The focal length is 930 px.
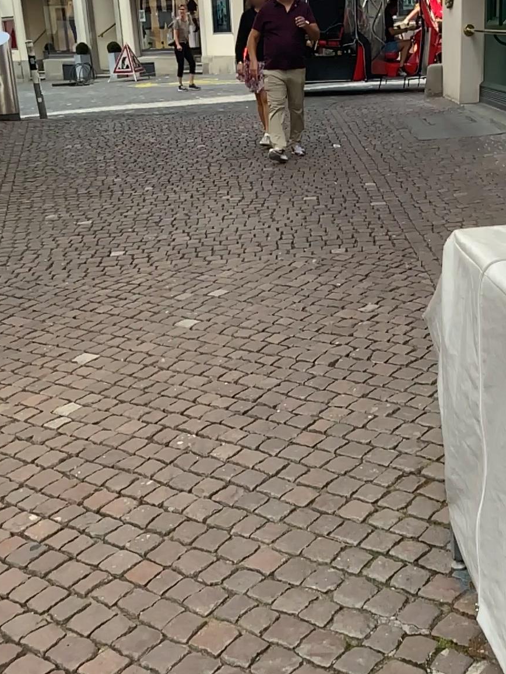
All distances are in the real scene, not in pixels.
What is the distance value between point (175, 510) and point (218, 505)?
138 millimetres

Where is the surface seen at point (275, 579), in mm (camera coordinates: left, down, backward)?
(-59, 653, -2461)

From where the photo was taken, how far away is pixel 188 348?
166 inches

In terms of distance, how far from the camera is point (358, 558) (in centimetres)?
249

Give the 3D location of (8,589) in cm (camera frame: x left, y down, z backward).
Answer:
(68, 71, -261)

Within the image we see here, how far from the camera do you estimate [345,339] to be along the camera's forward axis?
408cm

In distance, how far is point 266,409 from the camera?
3.49m

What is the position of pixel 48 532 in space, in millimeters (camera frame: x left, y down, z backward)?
(632, 604, -2881)

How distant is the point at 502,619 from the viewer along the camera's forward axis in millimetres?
1793

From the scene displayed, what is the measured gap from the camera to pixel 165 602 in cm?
244

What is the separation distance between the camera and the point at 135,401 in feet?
12.3

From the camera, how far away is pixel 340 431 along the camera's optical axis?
10.7 feet

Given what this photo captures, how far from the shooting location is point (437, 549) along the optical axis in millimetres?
2475
